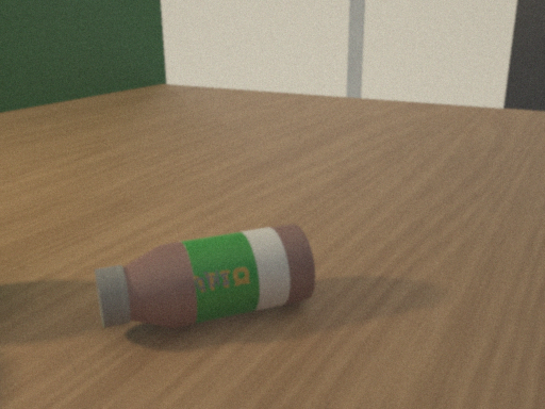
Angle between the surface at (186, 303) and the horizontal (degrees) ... 90°
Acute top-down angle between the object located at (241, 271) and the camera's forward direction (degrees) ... 68°
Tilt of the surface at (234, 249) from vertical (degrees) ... 61°
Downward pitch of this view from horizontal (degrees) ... 19°
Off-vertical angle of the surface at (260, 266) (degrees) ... 30°
